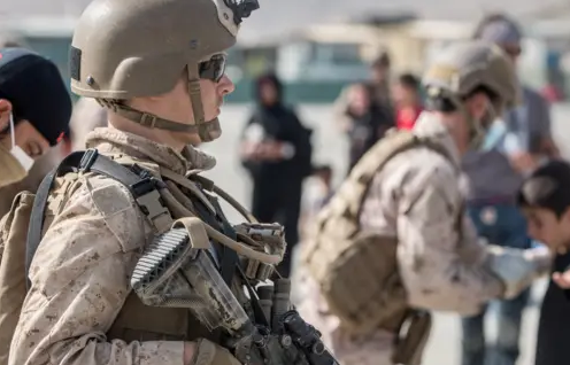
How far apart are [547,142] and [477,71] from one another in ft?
8.42

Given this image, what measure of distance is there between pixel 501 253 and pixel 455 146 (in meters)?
0.42

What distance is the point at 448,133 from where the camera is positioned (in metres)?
5.02

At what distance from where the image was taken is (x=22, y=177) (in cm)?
406

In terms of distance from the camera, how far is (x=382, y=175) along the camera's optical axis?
16.0 ft

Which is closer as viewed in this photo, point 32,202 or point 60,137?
point 32,202

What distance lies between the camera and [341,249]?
191 inches

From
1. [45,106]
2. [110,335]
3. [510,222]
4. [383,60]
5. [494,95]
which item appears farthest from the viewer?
[383,60]

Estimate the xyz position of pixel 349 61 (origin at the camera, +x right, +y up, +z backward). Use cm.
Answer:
(302, 564, -6644)

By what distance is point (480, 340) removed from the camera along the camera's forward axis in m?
7.24

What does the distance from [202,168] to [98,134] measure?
0.26 meters

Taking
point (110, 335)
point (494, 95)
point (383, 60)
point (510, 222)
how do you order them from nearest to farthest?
point (110, 335)
point (494, 95)
point (510, 222)
point (383, 60)

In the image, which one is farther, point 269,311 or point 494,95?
point 494,95

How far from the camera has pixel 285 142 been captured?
10.3 meters

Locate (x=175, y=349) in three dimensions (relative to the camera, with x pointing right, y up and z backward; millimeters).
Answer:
(-224, -341, -2903)

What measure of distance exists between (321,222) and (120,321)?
2.19 metres

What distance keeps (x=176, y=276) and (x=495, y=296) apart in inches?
86.8

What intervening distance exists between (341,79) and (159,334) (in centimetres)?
5714

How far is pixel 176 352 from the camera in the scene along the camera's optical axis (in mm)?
2899

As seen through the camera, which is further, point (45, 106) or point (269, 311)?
point (45, 106)

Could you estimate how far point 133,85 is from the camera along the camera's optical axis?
305 centimetres

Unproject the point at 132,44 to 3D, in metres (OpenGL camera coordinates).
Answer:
(-0.33, 0.30, -3.06)

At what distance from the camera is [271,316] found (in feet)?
10.4
